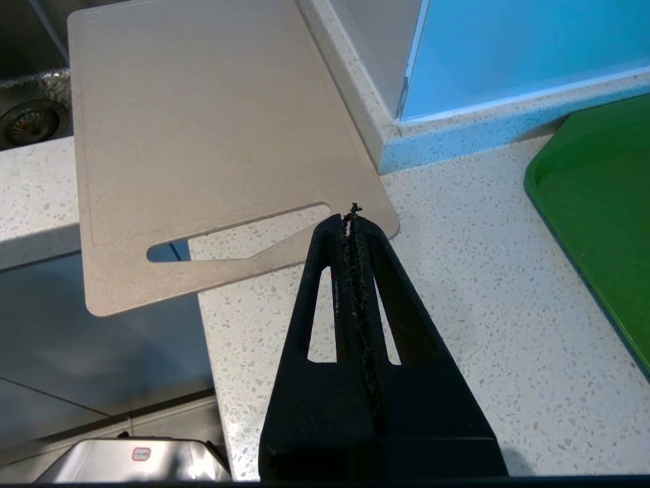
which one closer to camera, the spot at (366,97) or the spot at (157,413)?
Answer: spot at (366,97)
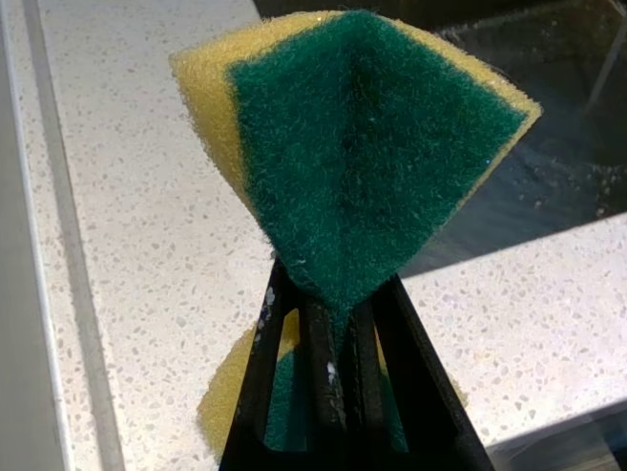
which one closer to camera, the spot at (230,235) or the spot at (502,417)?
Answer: spot at (502,417)
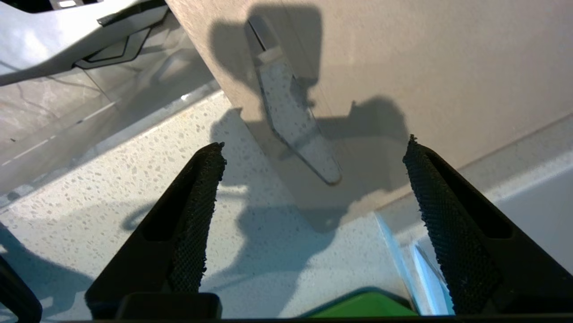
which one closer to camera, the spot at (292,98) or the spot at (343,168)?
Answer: spot at (292,98)
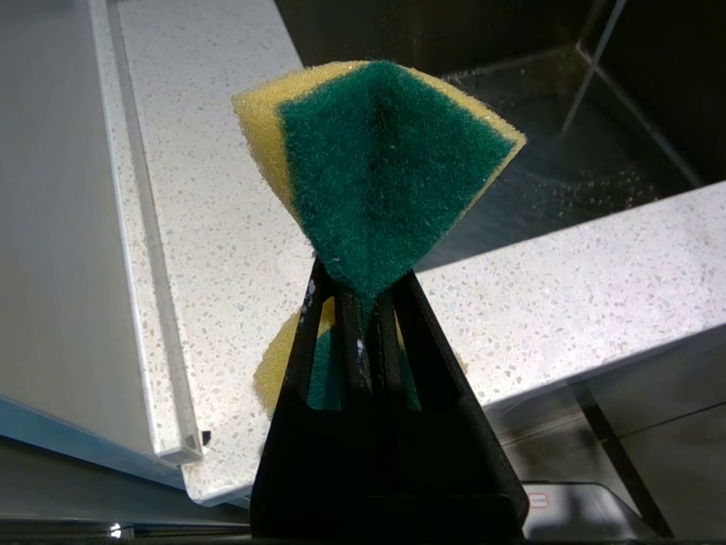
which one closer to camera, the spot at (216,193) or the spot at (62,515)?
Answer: spot at (62,515)
